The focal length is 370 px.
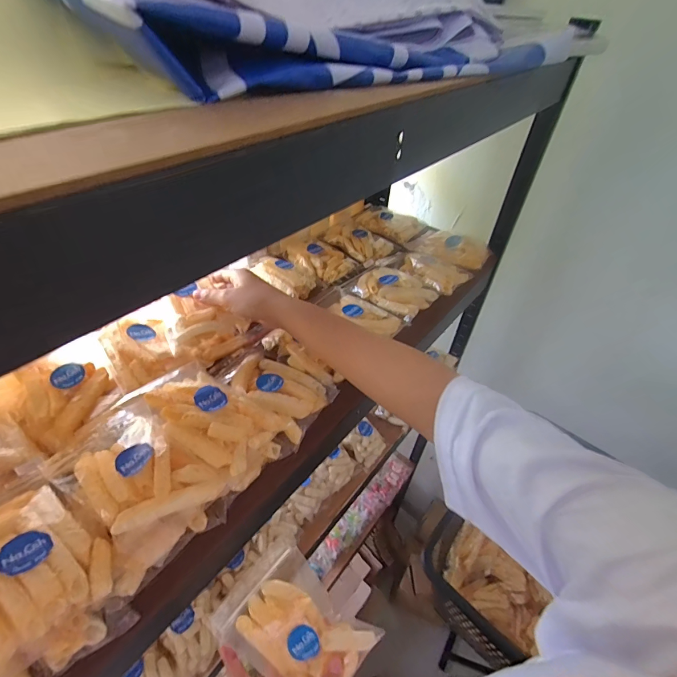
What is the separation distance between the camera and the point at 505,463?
262 millimetres

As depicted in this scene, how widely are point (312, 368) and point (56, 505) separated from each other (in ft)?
0.86

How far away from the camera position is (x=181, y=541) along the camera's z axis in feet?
1.00

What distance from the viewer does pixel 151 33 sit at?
0.492 ft

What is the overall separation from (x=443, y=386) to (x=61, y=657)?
0.34m

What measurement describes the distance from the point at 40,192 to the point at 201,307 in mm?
335

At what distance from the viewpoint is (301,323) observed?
37.9cm

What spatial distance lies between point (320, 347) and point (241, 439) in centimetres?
11.7

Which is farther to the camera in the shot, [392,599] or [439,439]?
[392,599]

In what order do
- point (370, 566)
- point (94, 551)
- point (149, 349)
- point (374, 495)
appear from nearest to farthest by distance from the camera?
point (94, 551)
point (149, 349)
point (374, 495)
point (370, 566)

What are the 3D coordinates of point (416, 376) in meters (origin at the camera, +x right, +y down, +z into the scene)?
(0.070, 0.034, 0.325)

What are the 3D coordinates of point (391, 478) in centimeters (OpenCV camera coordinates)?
(18.8, 49.6, 129.5)

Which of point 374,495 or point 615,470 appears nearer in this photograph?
point 615,470

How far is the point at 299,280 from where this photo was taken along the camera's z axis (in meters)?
0.55

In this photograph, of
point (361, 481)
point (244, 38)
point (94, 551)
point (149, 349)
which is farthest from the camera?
point (361, 481)

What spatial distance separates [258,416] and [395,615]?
5.774 ft

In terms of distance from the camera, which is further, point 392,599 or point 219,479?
point 392,599

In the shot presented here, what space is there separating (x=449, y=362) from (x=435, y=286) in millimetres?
344

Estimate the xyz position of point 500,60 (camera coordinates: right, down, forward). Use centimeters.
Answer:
(13.7, -23.4, 30.9)

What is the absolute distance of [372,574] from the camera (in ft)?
5.42

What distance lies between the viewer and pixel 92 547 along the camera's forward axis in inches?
10.68

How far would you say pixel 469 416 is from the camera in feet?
0.99

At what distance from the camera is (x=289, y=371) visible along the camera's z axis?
440mm
